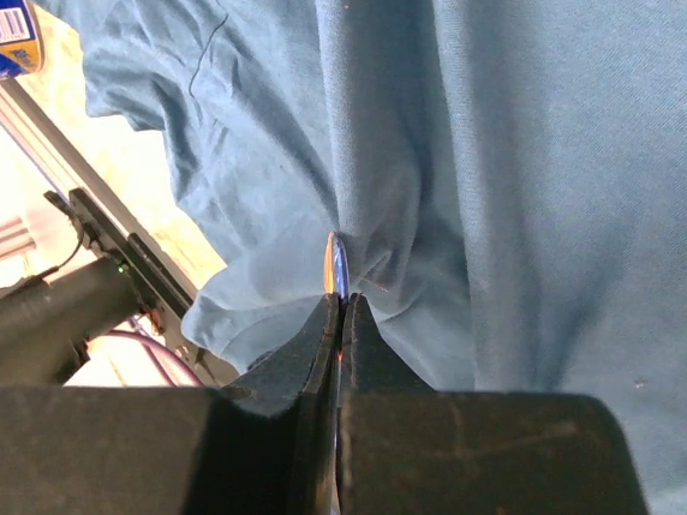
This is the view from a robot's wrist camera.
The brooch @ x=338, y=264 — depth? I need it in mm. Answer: Roughly 156 mm.
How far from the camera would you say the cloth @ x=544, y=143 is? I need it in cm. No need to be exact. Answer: It's 14 cm away.
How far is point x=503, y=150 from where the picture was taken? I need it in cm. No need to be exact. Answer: Roughly 14 cm from the viewpoint.
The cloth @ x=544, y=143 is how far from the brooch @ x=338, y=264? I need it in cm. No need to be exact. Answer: Around 7 cm.
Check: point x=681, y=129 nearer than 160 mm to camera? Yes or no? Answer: Yes
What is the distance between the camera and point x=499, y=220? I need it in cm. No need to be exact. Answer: It's roughly 15 cm from the lens.
